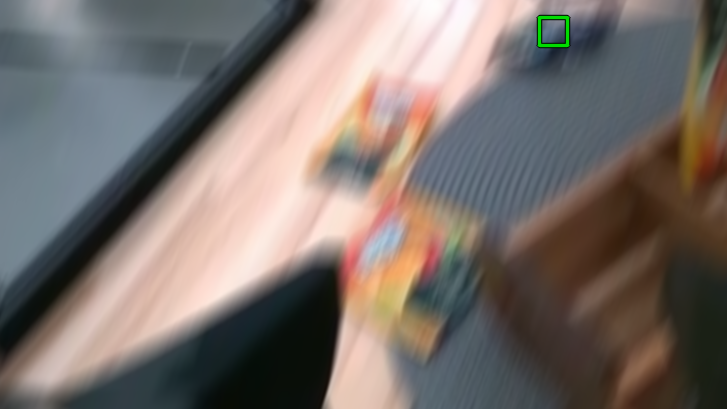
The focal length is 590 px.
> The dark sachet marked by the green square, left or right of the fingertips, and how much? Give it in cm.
5.6 centimetres to the right
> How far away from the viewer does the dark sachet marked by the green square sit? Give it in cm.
39.0 centimetres
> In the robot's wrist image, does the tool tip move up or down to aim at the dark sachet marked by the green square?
up
